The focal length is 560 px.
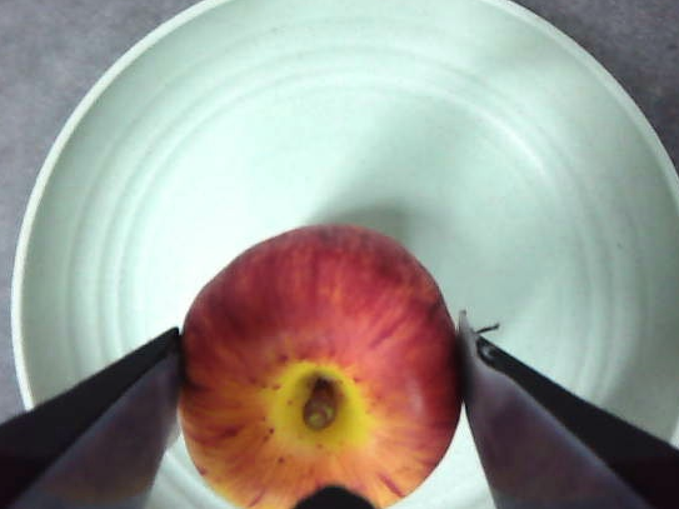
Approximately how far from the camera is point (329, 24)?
17.5cm

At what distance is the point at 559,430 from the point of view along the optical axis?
91 millimetres

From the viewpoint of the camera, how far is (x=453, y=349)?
0.411 feet

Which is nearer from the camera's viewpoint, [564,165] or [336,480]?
[336,480]

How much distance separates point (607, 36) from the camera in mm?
185

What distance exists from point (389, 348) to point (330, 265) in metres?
0.021

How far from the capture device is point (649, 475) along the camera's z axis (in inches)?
2.82

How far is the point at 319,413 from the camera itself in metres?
0.117

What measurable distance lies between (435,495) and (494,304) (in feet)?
0.211

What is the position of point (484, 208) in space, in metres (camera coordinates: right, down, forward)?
(0.047, -0.015, 0.185)

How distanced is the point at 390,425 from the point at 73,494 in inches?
2.32

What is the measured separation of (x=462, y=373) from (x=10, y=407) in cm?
16.1

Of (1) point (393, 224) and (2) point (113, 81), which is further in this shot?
(1) point (393, 224)

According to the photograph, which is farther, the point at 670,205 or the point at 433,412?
the point at 670,205

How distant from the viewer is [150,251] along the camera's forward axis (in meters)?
0.188

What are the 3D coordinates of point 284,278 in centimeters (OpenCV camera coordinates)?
(-1.1, 0.5, 11.6)

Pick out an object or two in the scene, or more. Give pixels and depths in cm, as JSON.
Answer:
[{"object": "apple", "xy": [318, 368], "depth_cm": 11.6}]

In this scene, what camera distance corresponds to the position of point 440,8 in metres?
0.168
